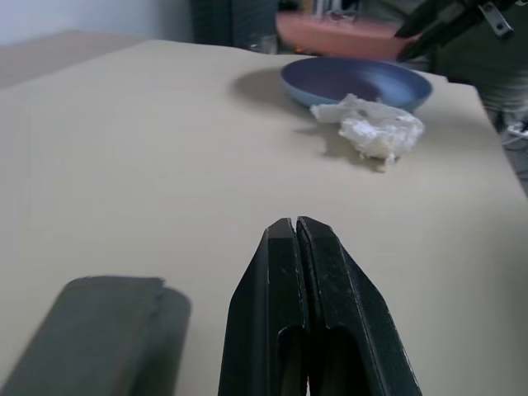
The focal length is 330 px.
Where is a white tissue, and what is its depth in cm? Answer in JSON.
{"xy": [382, 131], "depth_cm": 29.2}
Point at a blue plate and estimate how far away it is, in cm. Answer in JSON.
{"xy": [398, 88], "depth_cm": 41.8}
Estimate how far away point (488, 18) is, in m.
0.312
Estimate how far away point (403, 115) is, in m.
0.301
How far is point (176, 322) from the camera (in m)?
0.162
